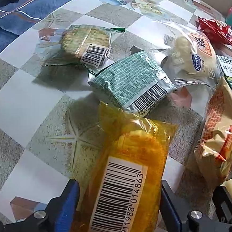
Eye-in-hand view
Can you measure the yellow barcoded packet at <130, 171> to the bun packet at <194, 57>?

12.5 centimetres

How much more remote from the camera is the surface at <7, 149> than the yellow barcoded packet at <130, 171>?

2.9 centimetres

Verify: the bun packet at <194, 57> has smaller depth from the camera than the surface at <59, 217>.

no

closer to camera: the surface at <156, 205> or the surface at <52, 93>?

the surface at <156, 205>

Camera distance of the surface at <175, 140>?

14.5 centimetres

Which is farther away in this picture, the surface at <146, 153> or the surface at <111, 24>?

the surface at <111, 24>

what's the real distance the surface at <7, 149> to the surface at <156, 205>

12.8 centimetres

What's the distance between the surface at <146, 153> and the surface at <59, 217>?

6.1 centimetres

